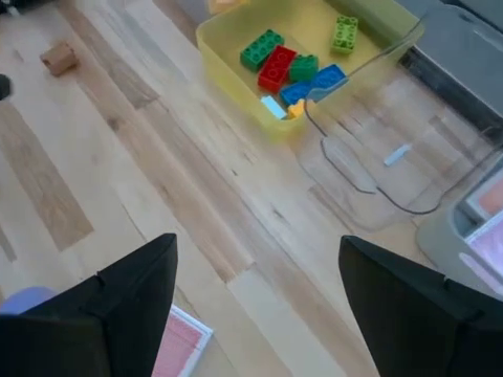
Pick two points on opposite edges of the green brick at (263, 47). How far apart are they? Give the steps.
Actual span ~ 6.9 cm
Edges: (245, 66), (277, 34)
Span in the image = sqrt((277 - 245)**2 + (66 - 34)**2) = 45 px
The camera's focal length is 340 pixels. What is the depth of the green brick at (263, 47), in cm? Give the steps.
Distance from the camera = focal length * actual span / span in the image = 340 * 6.9 / 45 = 52.1 cm
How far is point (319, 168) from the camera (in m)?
0.444
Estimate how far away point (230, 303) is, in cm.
38.1
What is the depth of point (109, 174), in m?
0.439
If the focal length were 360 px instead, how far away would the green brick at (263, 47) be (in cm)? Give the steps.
Distance from the camera = focal length * actual span / span in the image = 360 * 6.9 / 45 = 55.2 cm
